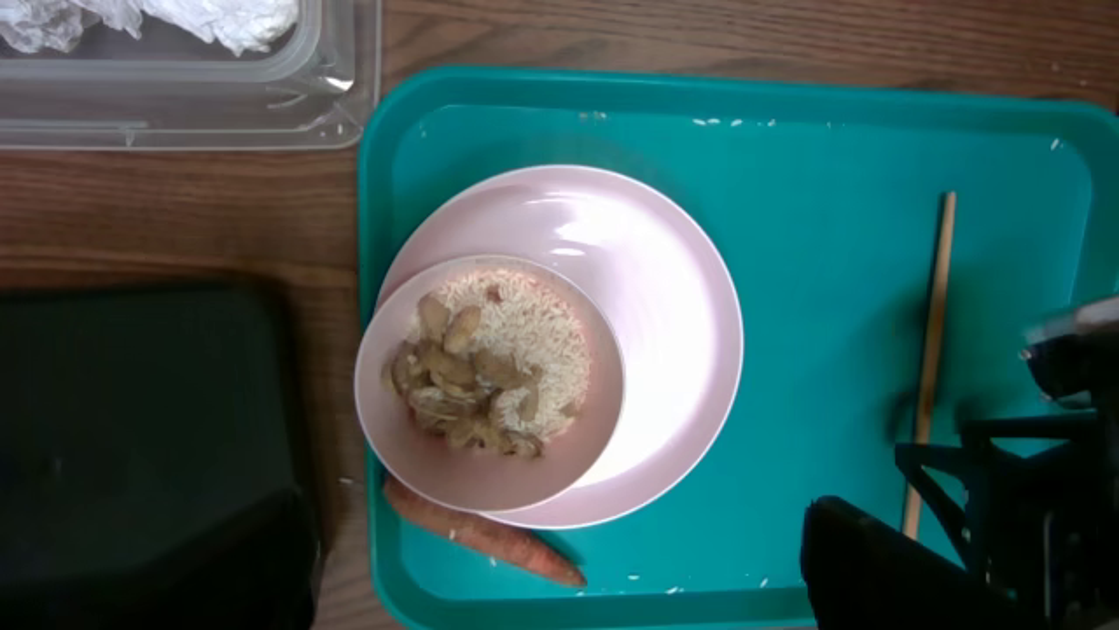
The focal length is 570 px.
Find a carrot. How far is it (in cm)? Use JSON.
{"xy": [511, 543], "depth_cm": 30.1}
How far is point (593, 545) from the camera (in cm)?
32.7
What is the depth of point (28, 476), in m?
0.282
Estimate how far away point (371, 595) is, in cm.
32.2
